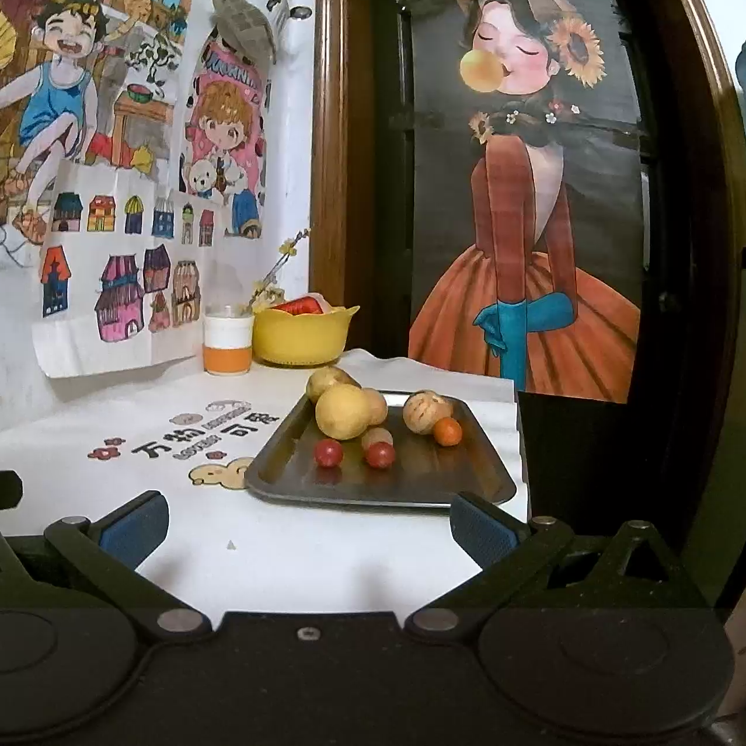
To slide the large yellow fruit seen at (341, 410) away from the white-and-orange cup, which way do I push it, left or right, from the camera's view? right
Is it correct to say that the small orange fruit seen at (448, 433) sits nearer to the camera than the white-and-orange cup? yes
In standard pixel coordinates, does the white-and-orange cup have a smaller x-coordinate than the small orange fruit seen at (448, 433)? yes
